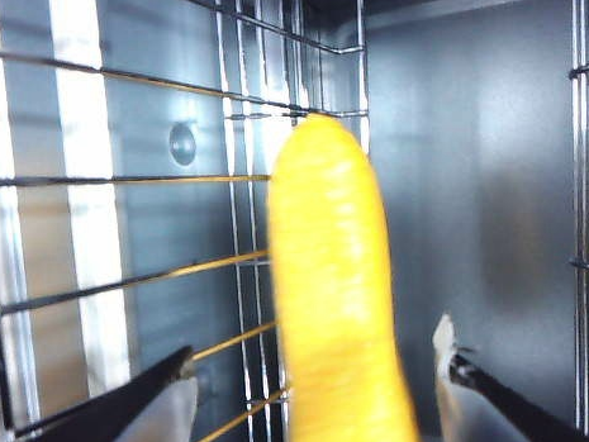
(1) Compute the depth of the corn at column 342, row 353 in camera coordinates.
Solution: Approximately 12.6 centimetres
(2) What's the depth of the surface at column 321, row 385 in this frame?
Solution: Approximately 12.7 centimetres
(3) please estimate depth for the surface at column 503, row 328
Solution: Approximately 32.5 centimetres
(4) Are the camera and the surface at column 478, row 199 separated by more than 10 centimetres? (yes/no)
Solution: Yes
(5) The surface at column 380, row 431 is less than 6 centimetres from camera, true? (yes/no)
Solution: No
